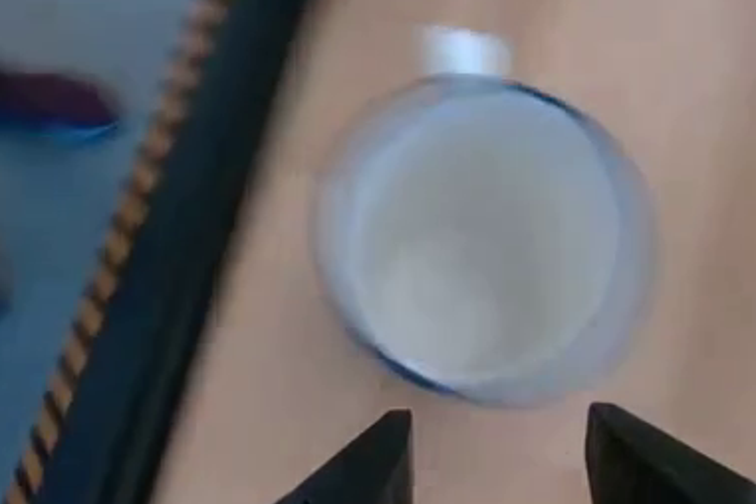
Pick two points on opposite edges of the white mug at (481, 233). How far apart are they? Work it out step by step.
Physical span: about 15.4 cm
Opposite edges: (351, 124), (624, 352)
Apparent span = sqrt((624 - 351)^2 + (352 - 124)^2) = 356 px
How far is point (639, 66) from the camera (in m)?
0.295
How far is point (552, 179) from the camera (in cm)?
17.6
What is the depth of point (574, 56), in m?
0.293
